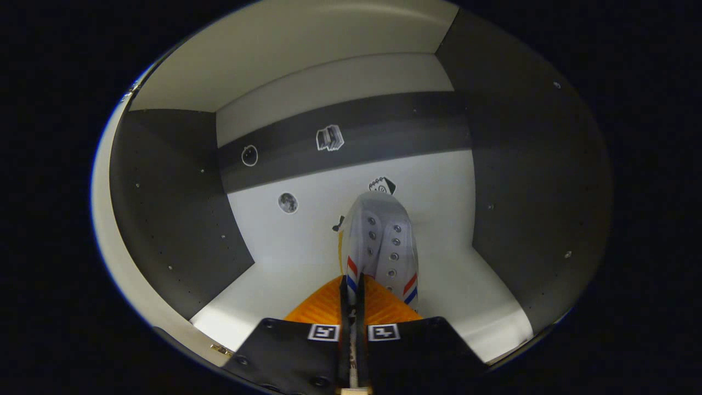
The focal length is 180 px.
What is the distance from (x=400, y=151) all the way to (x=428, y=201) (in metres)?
0.10

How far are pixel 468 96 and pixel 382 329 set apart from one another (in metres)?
0.30

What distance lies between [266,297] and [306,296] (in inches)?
3.03

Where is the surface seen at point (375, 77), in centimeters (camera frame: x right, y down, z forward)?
(3.8, -22.1, 20.6)

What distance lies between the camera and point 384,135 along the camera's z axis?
0.23 m

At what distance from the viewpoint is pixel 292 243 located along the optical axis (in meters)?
0.31

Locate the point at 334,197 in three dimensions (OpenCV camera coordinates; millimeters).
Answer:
(-26, -8, 271)

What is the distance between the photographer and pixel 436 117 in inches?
8.38

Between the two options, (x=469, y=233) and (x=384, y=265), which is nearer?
(x=384, y=265)

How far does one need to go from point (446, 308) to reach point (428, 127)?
28.6cm

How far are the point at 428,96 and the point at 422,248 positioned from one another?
0.29 meters

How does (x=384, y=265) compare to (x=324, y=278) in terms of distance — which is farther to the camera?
(x=324, y=278)

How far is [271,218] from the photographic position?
298 millimetres

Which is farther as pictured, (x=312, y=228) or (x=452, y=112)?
(x=312, y=228)

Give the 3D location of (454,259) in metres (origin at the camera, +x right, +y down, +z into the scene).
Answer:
(0.183, 0.116, 0.254)

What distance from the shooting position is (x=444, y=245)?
271 mm

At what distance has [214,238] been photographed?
256 mm

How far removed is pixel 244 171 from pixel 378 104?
26.4 centimetres

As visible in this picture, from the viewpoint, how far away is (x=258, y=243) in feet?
1.06

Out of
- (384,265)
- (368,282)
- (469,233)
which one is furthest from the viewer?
(469,233)

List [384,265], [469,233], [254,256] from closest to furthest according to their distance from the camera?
[384,265]
[469,233]
[254,256]

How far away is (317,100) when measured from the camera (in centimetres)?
22.9

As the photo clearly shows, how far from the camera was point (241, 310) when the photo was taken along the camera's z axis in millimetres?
189
